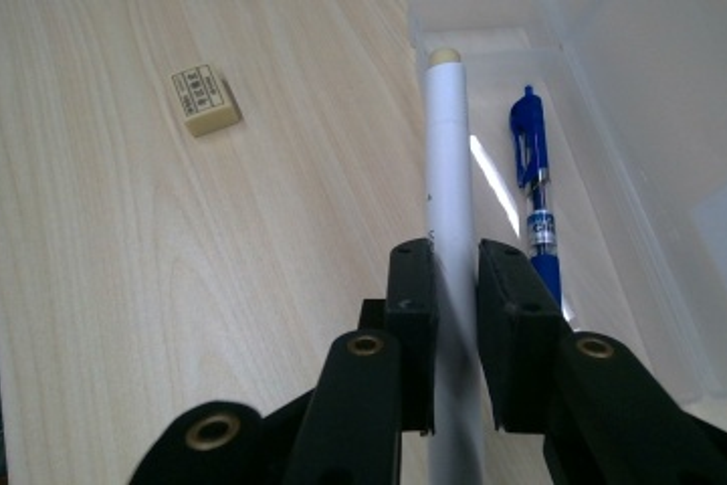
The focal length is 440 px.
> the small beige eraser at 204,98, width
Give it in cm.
Best guess: 2.3 cm.
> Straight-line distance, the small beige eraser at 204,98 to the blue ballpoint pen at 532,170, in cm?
Straight line: 15.4 cm.
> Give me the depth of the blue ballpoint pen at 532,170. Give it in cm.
It's 19.7 cm away.
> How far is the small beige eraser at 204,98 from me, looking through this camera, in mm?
202 mm from the camera.
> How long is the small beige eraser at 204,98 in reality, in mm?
I'd say 34 mm.
